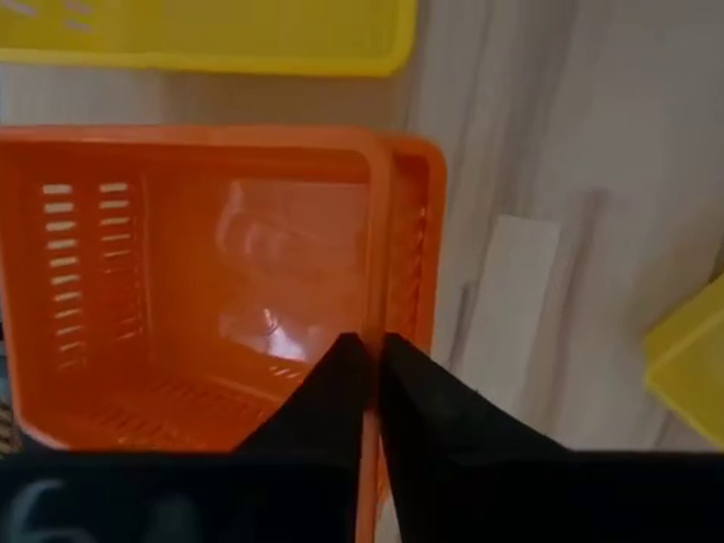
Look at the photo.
Question: Tell me if point (661,358) is farther away than point (560,190).
Answer: No

Question: which is deeper point (625,269) or point (76,199)
Answer: Point (625,269)

Question: Estimate depth: point (593,279). (in millimetres) Roughly is fine.
Answer: 333 mm

Question: Any idea how far point (76,199) is from point (560,190) (millimetres)? Roughly is fine.
Answer: 279 mm

Question: which is deeper point (350,423) or point (76,101)
Answer: Point (76,101)

Question: How much is the distance from point (76,101) to point (593,279) (millimetres)? Roughly is fine.
Answer: 405 mm

